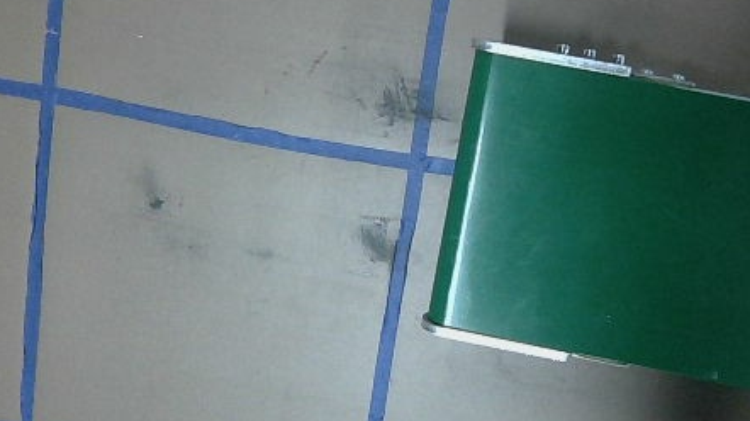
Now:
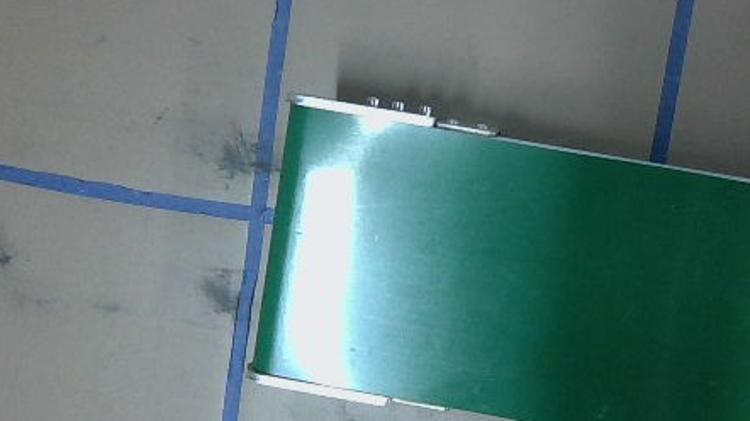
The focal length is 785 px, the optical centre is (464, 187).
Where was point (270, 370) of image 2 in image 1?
[445, 322]
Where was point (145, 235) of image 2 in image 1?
[300, 181]
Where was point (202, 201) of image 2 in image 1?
[360, 148]
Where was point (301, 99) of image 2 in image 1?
[489, 45]
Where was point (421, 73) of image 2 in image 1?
[595, 18]
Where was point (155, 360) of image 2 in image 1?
[309, 307]
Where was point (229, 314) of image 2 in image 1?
[386, 263]
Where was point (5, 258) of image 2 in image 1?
[157, 203]
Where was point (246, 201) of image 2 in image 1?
[406, 148]
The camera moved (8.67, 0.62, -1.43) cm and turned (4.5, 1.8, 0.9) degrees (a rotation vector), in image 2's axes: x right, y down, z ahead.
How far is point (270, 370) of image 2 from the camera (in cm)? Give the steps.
Same point in image 1: (445, 322)
Lens distortion: small
With the camera's turn undone = (445, 322) rotated by (-4.5, -1.8, -0.9) degrees = (422, 387)
Disparity in x = 422 - 270 = 152 px
Pixels from centre = 422 - 464 = -42 px
Depth = (focal length · move right - pixels from centre · move ahead) / disparity = (785 · 8.67 - (-42) · (-1.43)) / 152 = (6805.95 - 60.06) / 152 = 6745.89 / 152 = 44.4 cm
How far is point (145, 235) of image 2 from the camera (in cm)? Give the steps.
Same point in image 1: (300, 181)
Lens distortion: small
With the camera's turn undone = (300, 181) rotated by (-4.5, -1.8, -0.9) degrees = (274, 246)
Disparity in x = 274 - 145 = 129 px
Pixels from centre = 274 - 464 = -190 px
Depth = (focal length · move right - pixels from centre · move ahead) / disparity = (785 · 8.67 - (-190) · (-1.43)) / 129 = (6805.95 - 271.7) / 129 = 6534.25 / 129 = 50.7 cm
